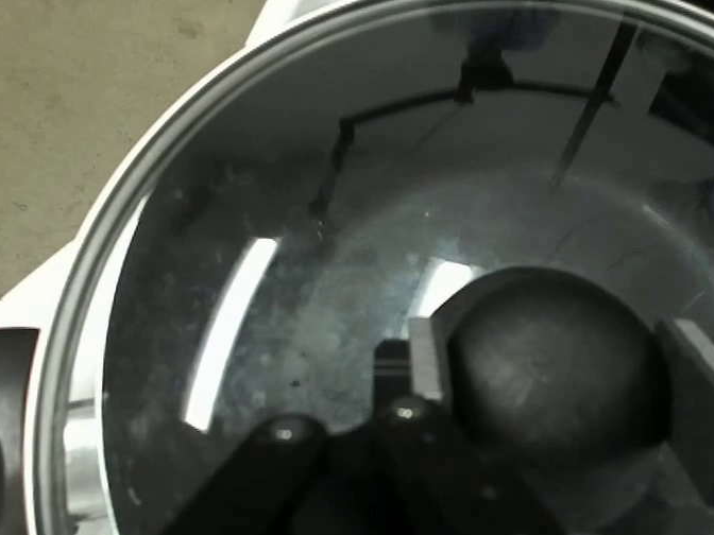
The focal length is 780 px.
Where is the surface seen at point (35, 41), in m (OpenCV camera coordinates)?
(-0.482, -0.340, 1.211)

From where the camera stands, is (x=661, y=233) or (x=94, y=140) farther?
(x=94, y=140)

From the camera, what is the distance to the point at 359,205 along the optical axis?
0.239 m

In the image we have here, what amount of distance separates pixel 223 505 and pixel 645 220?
0.173 meters

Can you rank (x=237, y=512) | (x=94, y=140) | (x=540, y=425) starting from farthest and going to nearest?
(x=94, y=140) > (x=540, y=425) > (x=237, y=512)

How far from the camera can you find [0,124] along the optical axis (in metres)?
1.192

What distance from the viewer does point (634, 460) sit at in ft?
0.510

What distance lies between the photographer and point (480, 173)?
0.238 meters

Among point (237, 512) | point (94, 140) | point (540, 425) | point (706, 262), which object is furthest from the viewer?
point (94, 140)

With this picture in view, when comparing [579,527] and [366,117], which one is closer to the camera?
[579,527]

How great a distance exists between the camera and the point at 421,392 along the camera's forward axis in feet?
0.434

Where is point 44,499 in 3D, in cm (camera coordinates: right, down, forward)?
(-7.9, 5.9, 20.1)

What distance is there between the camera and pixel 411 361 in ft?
0.486

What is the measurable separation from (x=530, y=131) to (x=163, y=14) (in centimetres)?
107.9

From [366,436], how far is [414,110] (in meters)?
0.133

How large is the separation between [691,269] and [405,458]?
0.154m

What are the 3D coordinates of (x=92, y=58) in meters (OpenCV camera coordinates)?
(-0.394, -0.313, 1.199)

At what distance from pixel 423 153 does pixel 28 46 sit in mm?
1141

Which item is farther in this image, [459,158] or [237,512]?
[459,158]

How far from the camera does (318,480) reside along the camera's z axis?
111 millimetres

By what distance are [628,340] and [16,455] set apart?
0.555 feet

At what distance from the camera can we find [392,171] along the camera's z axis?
23.9 centimetres

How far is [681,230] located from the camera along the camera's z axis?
0.231 m
